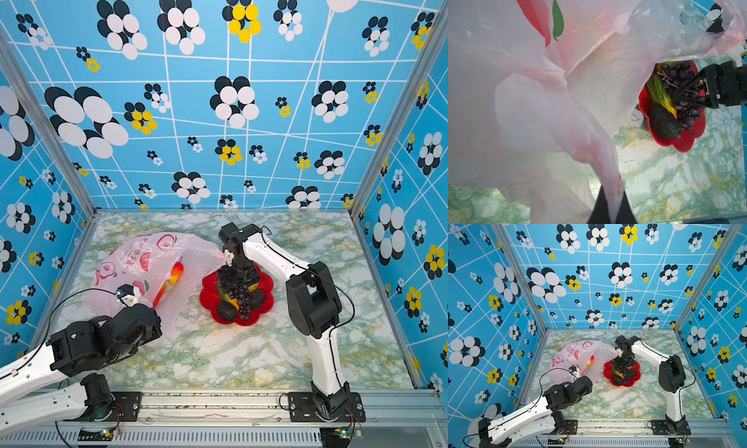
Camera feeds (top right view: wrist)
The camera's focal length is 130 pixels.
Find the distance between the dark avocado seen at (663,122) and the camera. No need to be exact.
0.26 m
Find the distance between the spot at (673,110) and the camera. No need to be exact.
0.28 m
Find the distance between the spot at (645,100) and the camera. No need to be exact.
0.31 m
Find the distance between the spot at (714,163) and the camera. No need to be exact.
0.40 m
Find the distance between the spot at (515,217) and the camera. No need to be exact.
0.21 m
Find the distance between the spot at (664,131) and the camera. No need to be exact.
0.26 m
